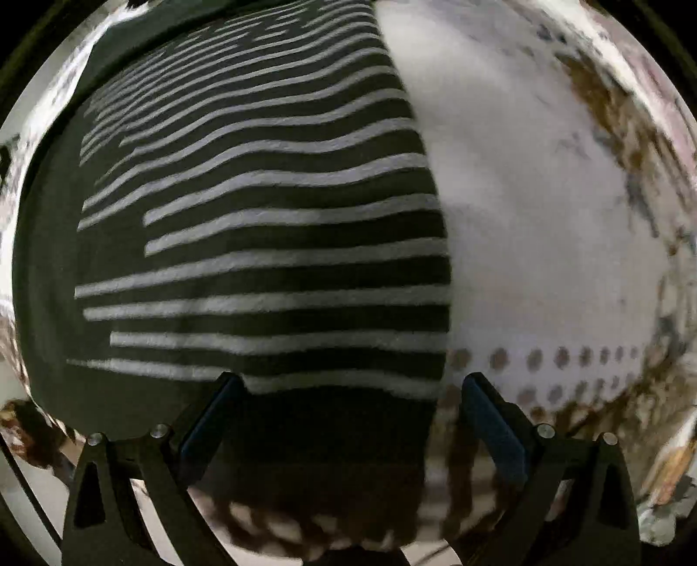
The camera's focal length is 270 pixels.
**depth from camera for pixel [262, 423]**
approximately 0.093 metres

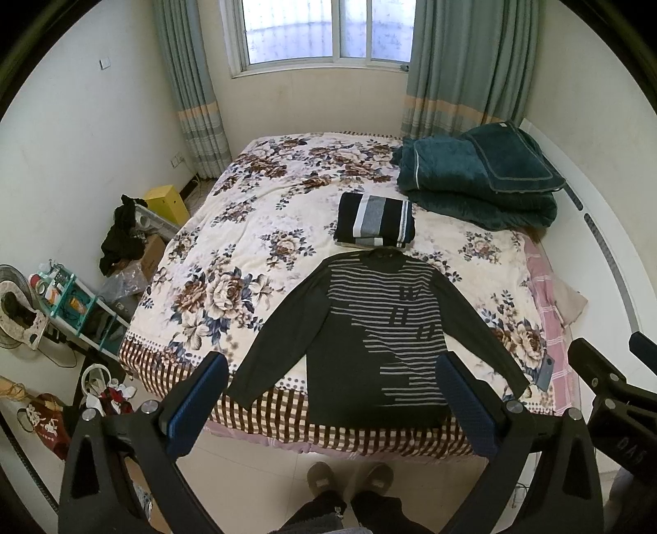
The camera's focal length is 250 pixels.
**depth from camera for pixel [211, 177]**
approximately 2.005 metres

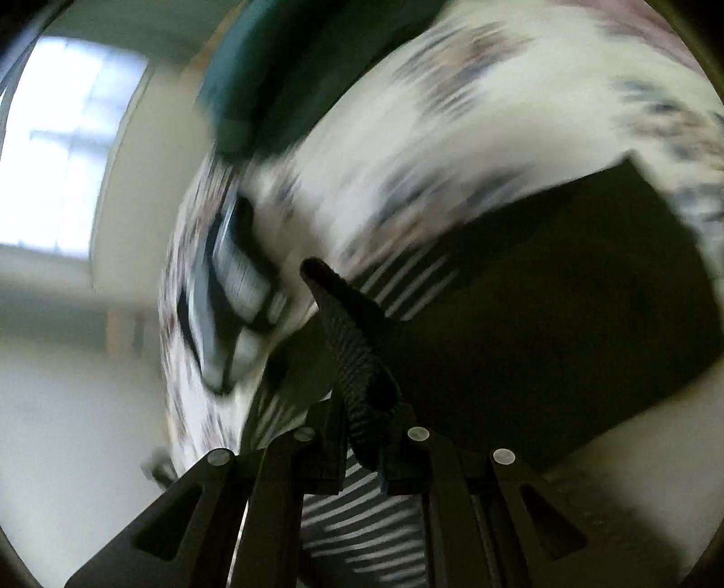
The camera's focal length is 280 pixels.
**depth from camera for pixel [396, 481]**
approximately 0.062 metres

